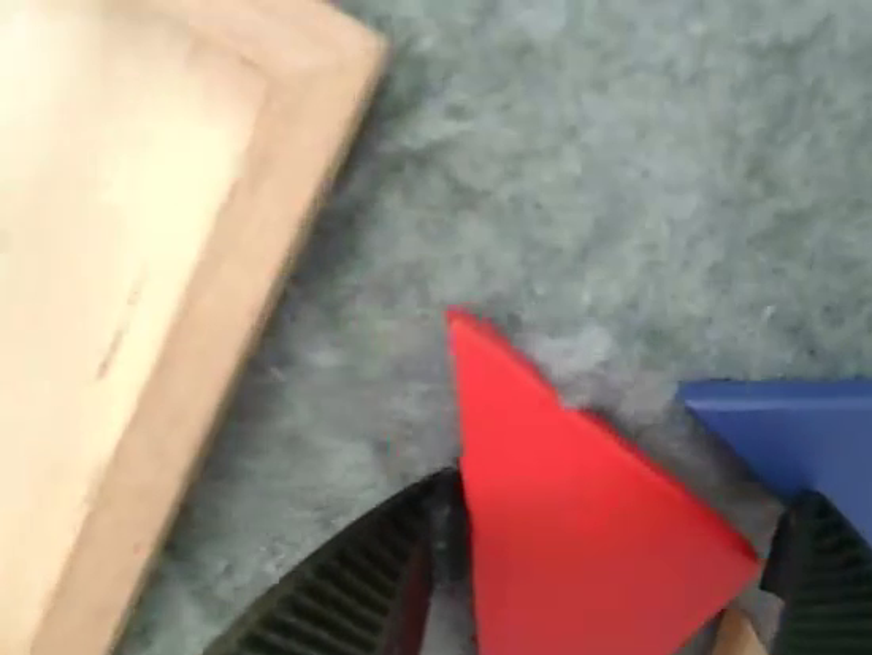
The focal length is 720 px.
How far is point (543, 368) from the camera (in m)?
0.120
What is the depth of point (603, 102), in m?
0.108
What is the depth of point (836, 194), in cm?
12.0
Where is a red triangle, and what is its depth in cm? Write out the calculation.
Location: (604, 563)
Endpoints: (473, 538), (716, 515)
Span in pixels = sqrt((716 - 473)^2 + (538 - 515)^2) = 244 px
Actual span ≈ 3.9 cm
Depth = focal length * actual span / span in pixels = 720 * 3.9 / 244 = 11.5 cm
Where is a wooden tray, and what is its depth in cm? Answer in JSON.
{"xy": [175, 130], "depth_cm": 9.8}
